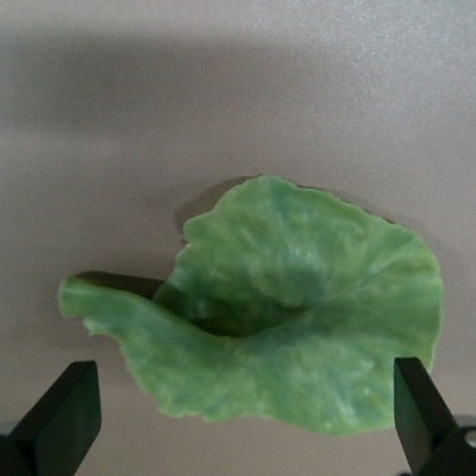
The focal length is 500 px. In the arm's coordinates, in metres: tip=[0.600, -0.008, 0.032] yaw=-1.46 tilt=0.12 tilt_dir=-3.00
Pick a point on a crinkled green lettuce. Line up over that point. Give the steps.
Crinkled green lettuce: at (287, 308)
Going straight down, the gripper lands at: (251, 317)
Gap right in the image ≈ 0.014 m
Gap up in the image ≈ 0.003 m
Image right, in the arm's axes = (cos(yaw), sin(yaw)) = (cos(-1.46), sin(-1.46)) = (0.111, -0.994)
Image up, in the arm's axes = (-sin(yaw), cos(yaw)) = (0.994, 0.111)
Move = gap right * image right + gap up * image up = 0.014 * (0.111, -0.994) + 0.003 * (0.994, 0.111) = (0.005, -0.014) m
Goal = tip + move = (0.600, -0.008) + (0.005, -0.014) = (0.605, -0.022) m
Distance to move = sqrt(0.005^2 + (-0.014)^2) = 0.015 m
Lined up already (within 0.02 m)? 0.015 < 0.02, so yes
